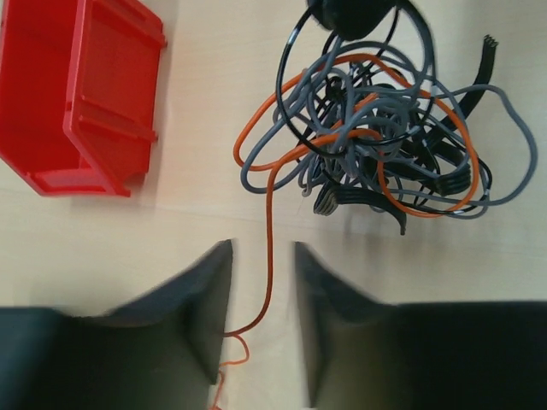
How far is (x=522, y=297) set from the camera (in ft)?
0.550

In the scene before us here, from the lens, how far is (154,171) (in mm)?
296

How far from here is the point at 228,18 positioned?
273mm

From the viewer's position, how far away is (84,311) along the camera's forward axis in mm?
321

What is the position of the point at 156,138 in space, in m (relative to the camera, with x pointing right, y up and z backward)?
(-0.105, 0.063, -0.295)

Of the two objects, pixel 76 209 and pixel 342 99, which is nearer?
pixel 342 99

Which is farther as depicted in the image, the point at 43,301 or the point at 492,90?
the point at 43,301

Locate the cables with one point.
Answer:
(385, 128)

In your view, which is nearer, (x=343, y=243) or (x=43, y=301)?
(x=343, y=243)

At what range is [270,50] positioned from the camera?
0.252 meters

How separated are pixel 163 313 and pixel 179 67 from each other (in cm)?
27.5

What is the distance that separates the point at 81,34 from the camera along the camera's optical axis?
232mm

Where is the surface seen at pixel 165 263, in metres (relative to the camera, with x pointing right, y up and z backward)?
(-0.093, -0.045, -0.280)

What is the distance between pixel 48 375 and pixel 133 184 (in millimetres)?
298

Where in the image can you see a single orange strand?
(269, 213)

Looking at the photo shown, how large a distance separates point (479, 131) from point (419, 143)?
69 mm

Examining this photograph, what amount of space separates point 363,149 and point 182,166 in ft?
0.642

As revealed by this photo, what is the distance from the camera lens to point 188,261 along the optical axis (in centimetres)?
26.8

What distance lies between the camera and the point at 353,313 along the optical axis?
6.9 centimetres
